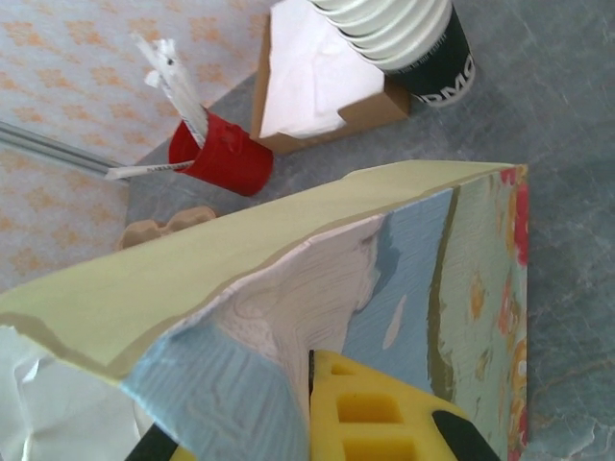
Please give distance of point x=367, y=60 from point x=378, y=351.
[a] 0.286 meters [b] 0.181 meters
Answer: [a]
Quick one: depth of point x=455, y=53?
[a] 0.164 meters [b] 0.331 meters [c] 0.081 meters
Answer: [b]
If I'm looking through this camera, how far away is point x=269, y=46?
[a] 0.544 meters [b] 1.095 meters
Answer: [a]
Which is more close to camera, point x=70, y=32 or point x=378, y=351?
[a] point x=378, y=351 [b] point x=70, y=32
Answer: [a]
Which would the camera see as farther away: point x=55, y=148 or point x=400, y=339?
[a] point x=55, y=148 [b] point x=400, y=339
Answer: [a]
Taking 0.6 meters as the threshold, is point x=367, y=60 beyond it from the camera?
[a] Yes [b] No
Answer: [b]
